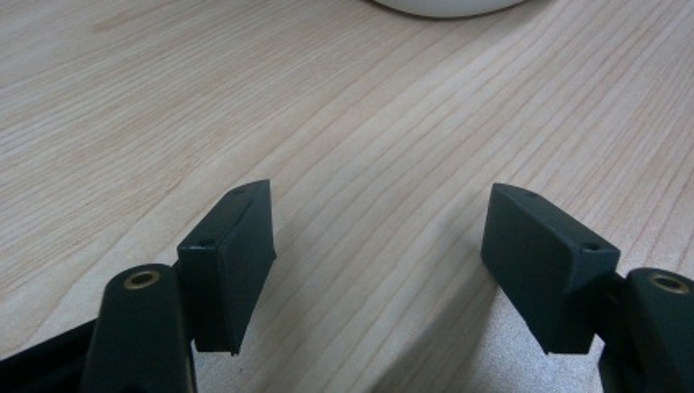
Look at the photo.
How much distance separates the camera from the spot at pixel (593,54) in centimetres? A rough figure will do. Number only.
15

Which is the more distant of the spot at pixel (146,233) and the spot at pixel (388,103)?
spot at pixel (388,103)

Which of these two is further from the camera: the spot at pixel (385,159), the spot at pixel (572,302)?
spot at pixel (385,159)

Does the gap between the lens and the spot at pixel (393,63) exceed 30 centimeters? Write 1 for yes and 0 for no.
0

What is the distance between the camera and the spot at pixel (665,31) in centimetres? A rough figure will do. Number only.
16

Tell me how far it is between the spot at pixel (593,54) and the spot at pixel (665,31). Measure in centimetres. A rough figure will do. Number only.
4

